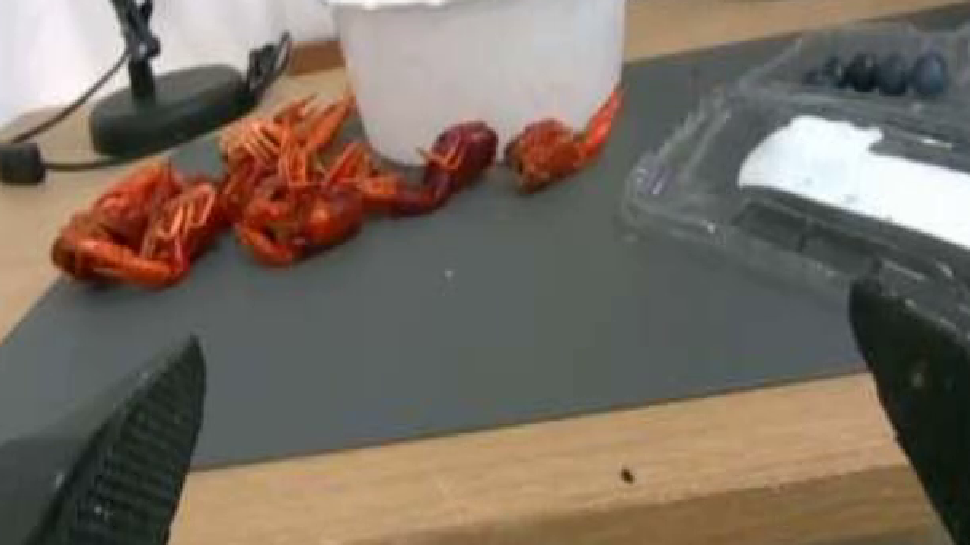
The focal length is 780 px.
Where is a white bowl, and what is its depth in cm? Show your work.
Location: (481, 50)
Endpoints: (347, 67), (624, 9)
Span in pixels = √((624 - 347)² + (67 - 9)²) = 283 px
Physical span ≈ 18.0 cm
Distance = focal length · physical span / span in pixels = 780 · 18.0 / 283 = 49.6 cm
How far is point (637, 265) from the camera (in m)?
0.361
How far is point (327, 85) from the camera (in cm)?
75.7
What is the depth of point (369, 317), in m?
0.367
